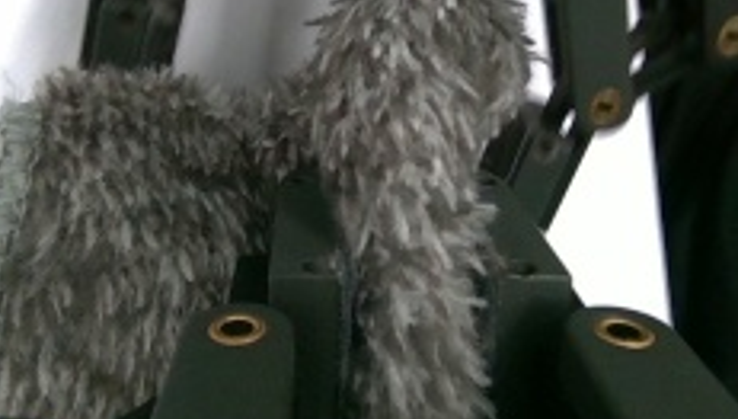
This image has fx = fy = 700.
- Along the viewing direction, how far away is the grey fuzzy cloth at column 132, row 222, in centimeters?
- Depth: 9.6 centimeters.
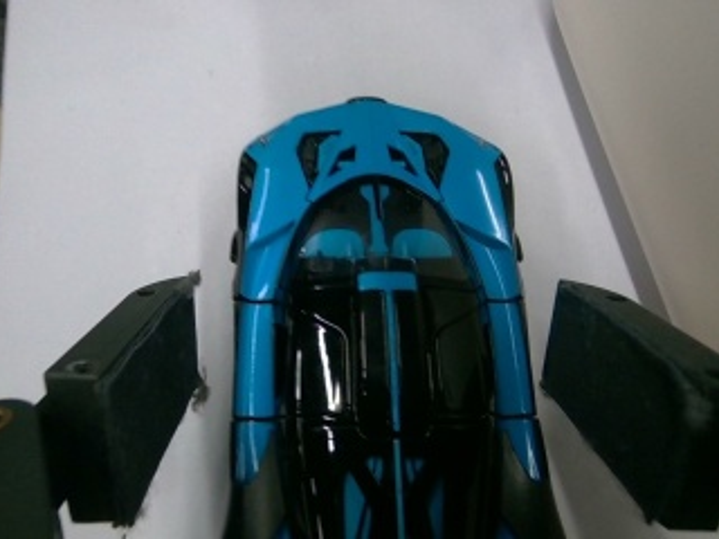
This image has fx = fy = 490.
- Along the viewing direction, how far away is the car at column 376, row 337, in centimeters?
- Depth: 8.2 centimeters.
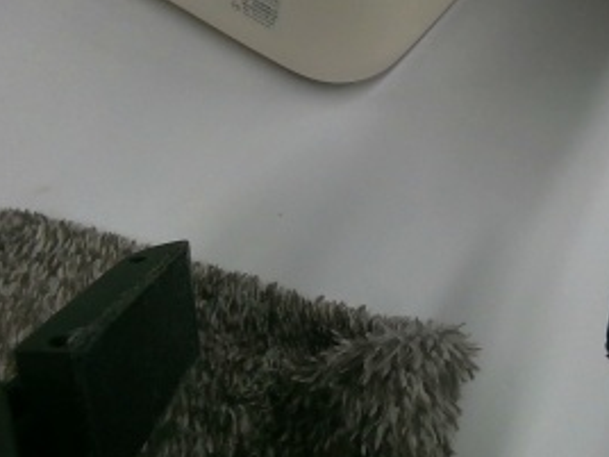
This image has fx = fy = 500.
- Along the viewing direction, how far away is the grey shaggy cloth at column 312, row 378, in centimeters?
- Depth: 12.0 centimeters.
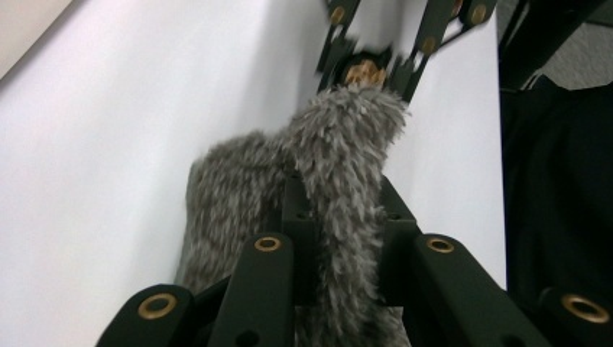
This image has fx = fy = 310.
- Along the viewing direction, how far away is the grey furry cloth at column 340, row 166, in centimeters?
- Depth: 8.5 centimeters.
